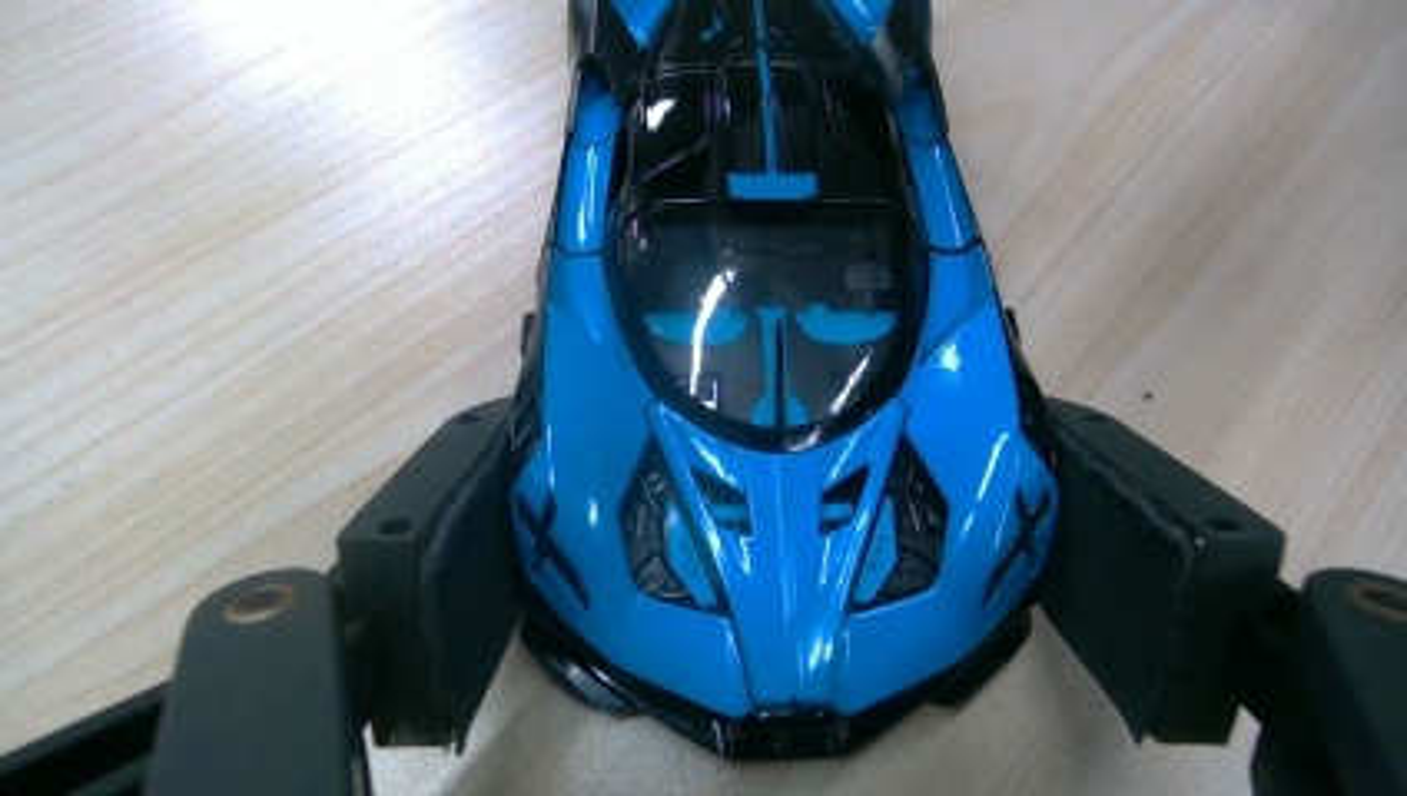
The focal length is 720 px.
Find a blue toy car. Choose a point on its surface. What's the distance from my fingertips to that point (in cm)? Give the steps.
Where the fingertips would meet: at (765, 446), depth ≈ 11.4 cm
Blue toy car: at (784, 499), depth ≈ 7.7 cm
Forward = object depth - fingertip depth = 7.7 - 11.4 = -3.7 cm
Right of the fingertips ≈ -0.1 cm
Down from the fingertips ≈ 0.3 cm
Distance = sqrt(forward^2 + right^2 + down^2) = sqrt((-3.7)^2 + (-0.1)^2 + 0.3^2) = 3.7 cm
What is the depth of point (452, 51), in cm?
16.5
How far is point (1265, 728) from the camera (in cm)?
6.0
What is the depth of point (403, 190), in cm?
14.2
